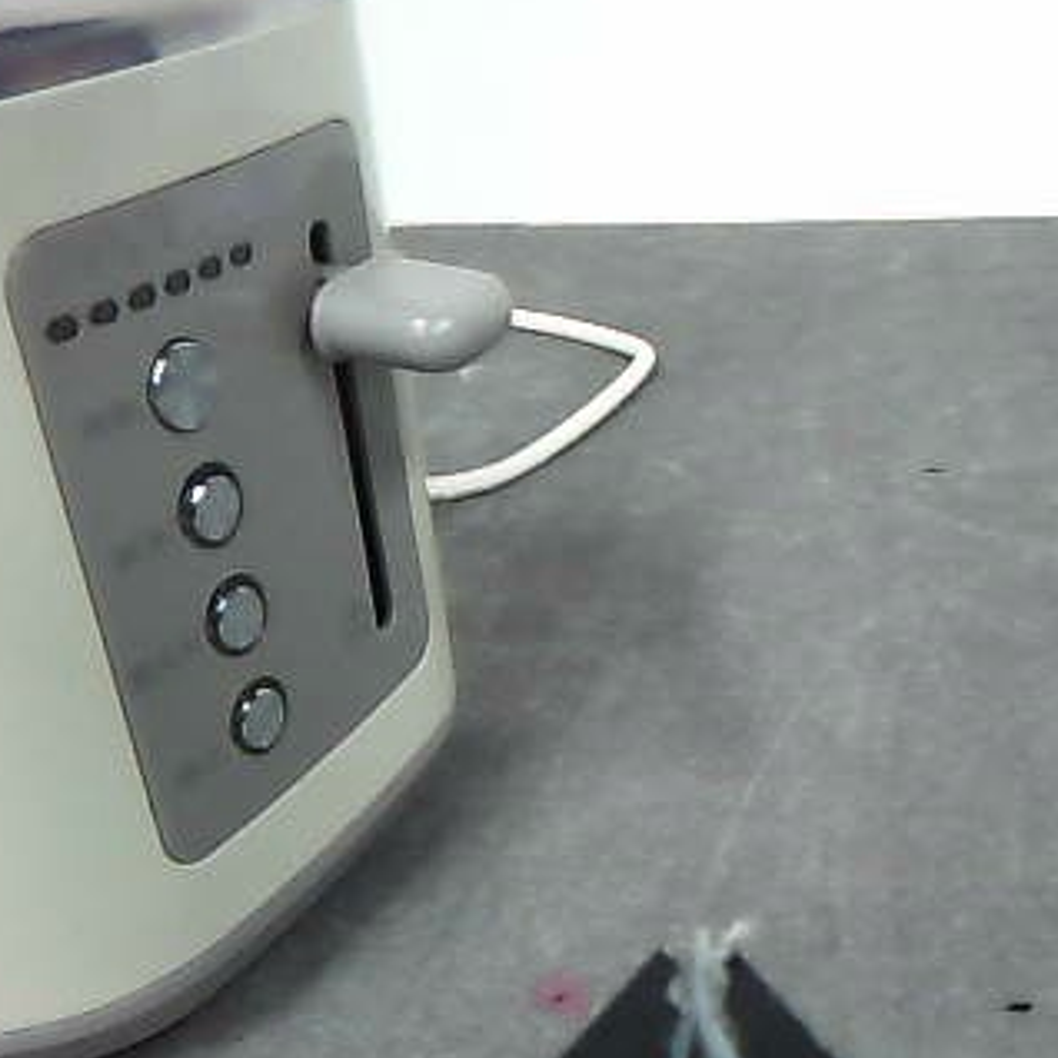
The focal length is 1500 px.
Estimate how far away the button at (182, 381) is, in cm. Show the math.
True size: about 1.4 cm
Edges: (182, 341), (182, 430)
Size in pixels = 430 - 341 = 89 px
Distance = focal length * true size / size in pixels = 1500 * 1.4 / 89 = 23.6 cm
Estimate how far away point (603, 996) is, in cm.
29.8
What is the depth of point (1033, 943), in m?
0.306
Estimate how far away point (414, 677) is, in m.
0.316
